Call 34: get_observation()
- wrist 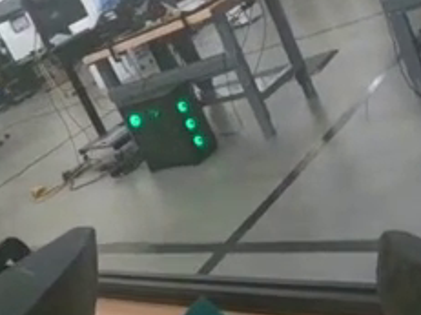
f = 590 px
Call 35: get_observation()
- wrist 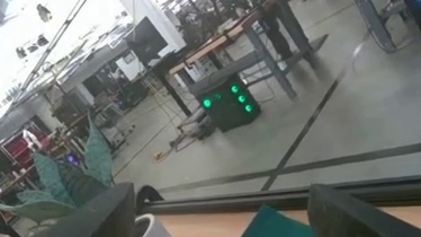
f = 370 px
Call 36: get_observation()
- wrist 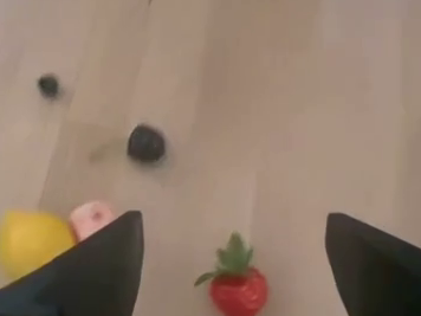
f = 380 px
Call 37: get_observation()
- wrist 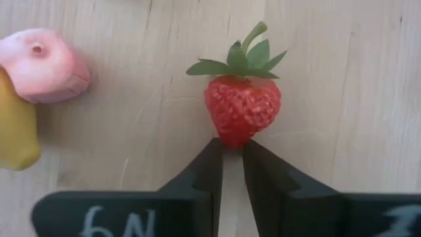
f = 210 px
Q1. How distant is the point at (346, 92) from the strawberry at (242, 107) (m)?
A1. Approx. 0.062 metres

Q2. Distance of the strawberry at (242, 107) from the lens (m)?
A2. Approx. 0.083 metres

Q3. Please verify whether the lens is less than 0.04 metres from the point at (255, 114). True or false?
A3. False

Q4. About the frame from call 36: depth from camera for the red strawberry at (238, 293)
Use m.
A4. Approx. 0.195 metres

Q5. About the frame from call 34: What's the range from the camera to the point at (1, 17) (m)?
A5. Approx. 2.991 metres

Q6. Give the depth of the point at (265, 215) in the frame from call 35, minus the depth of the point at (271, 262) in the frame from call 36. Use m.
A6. 0.201 metres

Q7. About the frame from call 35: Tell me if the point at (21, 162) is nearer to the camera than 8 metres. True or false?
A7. True

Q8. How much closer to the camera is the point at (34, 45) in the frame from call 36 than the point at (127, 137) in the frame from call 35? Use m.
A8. 2.945 metres

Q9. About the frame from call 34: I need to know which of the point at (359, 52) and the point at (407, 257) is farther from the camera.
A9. The point at (359, 52)

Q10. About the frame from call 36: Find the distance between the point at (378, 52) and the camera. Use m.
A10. Approx. 0.283 metres

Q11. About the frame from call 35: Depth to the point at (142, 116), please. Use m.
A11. Approx. 3.189 metres

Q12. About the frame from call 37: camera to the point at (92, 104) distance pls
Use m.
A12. Approx. 0.101 metres

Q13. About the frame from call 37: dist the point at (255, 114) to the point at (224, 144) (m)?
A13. Approx. 0.024 metres

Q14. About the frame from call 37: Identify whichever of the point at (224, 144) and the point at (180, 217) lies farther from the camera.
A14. The point at (224, 144)

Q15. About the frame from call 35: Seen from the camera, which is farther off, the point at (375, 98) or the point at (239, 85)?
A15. The point at (239, 85)

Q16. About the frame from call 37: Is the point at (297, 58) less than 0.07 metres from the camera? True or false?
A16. False

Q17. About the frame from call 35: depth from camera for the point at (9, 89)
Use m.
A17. Approx. 3.152 metres

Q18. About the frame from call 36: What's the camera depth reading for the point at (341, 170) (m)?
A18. Approx. 0.248 metres

